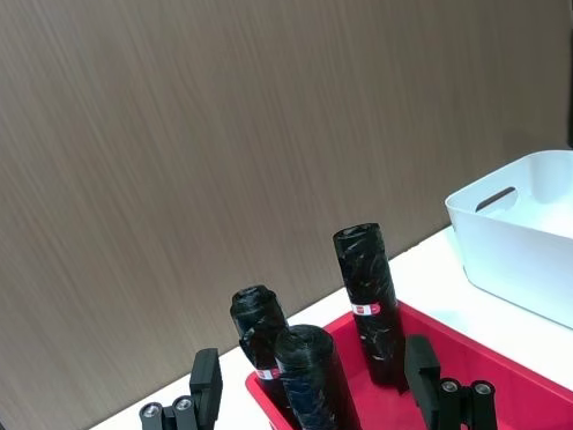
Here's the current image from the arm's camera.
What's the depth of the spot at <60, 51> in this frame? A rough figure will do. 46 cm
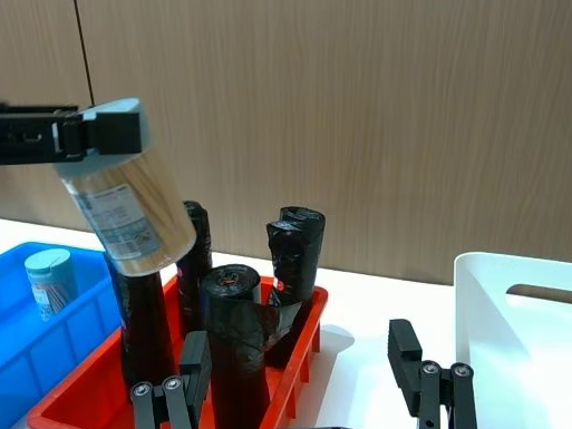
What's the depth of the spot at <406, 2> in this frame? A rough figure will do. 49 cm
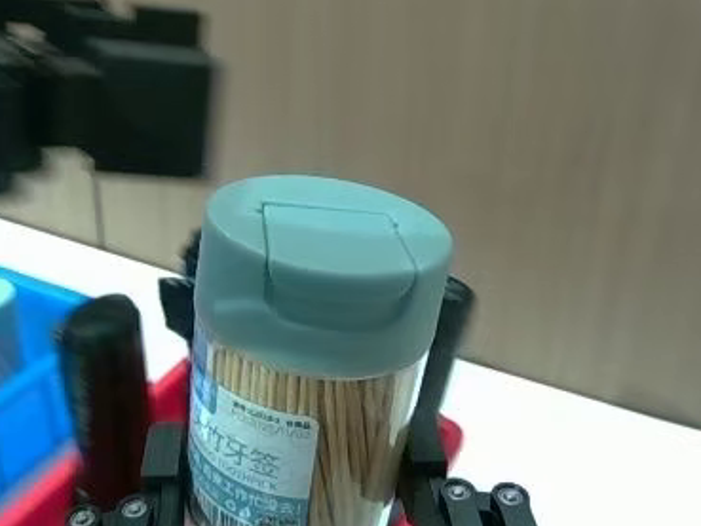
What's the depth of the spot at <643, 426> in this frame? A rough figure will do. 56 cm
